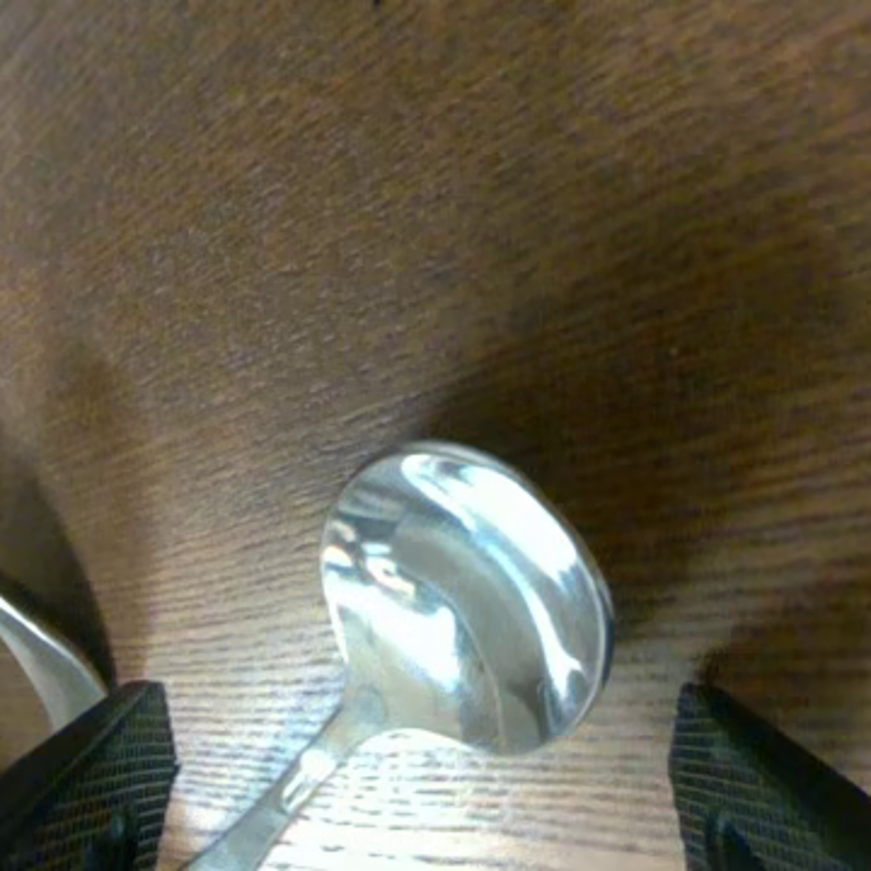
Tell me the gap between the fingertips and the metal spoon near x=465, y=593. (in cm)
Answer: 1.7 cm
